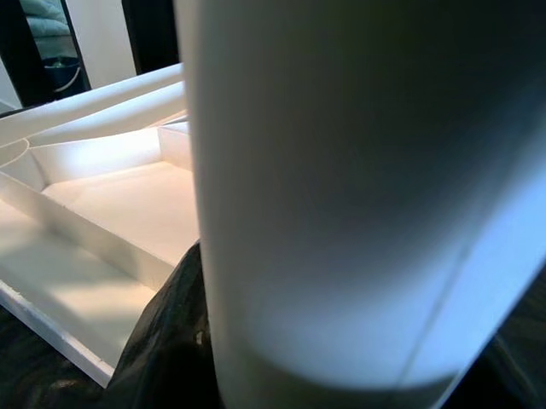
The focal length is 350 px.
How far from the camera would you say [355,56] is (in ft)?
0.13

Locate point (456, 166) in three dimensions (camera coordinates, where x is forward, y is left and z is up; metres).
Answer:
(0.045, -0.024, 0.004)

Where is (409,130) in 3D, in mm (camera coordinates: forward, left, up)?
(42, -17, 8)

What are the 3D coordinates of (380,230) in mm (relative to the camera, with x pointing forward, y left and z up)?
(50, -15, -4)

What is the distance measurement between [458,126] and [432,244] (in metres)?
0.02

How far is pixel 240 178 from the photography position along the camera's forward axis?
0.05 meters

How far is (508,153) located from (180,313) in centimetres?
5.6

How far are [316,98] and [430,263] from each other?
31 millimetres

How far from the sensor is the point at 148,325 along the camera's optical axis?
6.1cm

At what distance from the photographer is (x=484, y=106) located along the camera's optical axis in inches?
1.62

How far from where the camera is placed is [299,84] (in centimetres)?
4.3

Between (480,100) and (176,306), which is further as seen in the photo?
(176,306)

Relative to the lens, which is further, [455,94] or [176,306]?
[176,306]

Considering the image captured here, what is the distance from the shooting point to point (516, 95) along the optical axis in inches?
1.61

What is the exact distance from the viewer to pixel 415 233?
5.0 centimetres

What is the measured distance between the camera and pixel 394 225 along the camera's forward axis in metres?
0.05

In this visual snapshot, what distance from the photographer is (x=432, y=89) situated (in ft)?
0.13

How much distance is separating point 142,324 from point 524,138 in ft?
0.22

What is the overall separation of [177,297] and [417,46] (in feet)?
0.18
